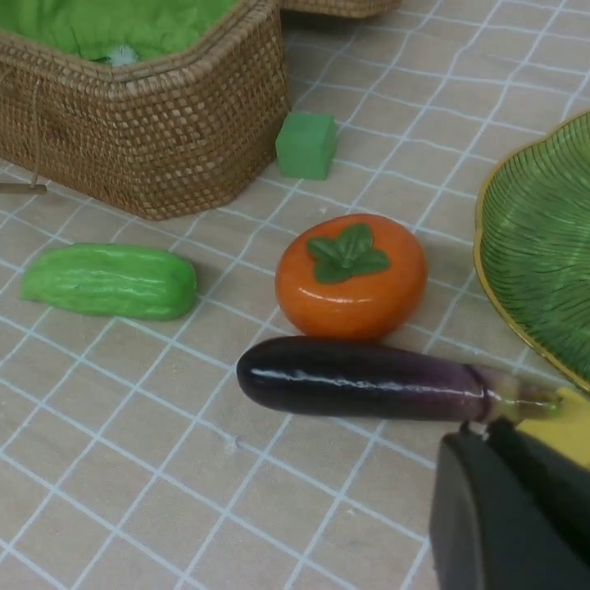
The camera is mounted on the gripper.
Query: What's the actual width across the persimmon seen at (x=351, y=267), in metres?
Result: 0.084
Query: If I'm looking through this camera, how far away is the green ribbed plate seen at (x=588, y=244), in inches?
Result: 18.2
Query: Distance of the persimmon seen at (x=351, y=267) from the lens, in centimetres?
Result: 41.7
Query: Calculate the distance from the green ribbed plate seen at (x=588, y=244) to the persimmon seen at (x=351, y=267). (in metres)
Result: 0.163
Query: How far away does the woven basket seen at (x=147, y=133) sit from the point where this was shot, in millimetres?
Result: 483
